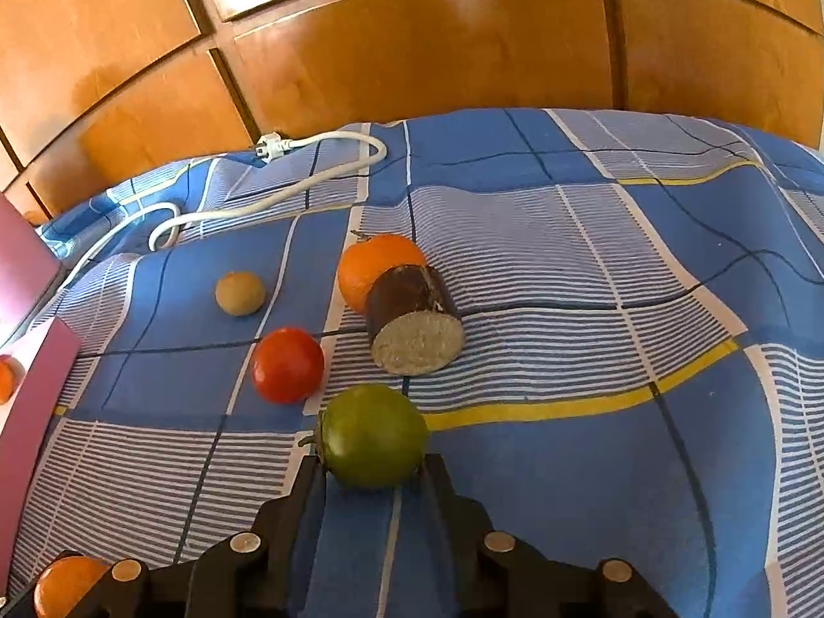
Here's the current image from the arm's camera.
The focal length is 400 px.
- Hey, which is nearer the camera, the blue cloth @ <668, 389> or the small brown fruit @ <240, 293>?
- The blue cloth sits closer.
- Tell me the distance from the viewpoint to the orange @ <384, 252>. Measure in mm.
- About 158 millimetres from the camera.
- Hey, which is nearer the camera, the green fruit @ <370, 436> or the red tomato @ <287, 366>?
- The green fruit is the nearer one.
- Grasp planning: width of the red tomato @ <287, 366>? Measure in mm.
- About 29 millimetres.
- Planning a pinch grasp on the green fruit @ <370, 436>: how wide is it? Measure in mm.
- Probably around 32 millimetres.
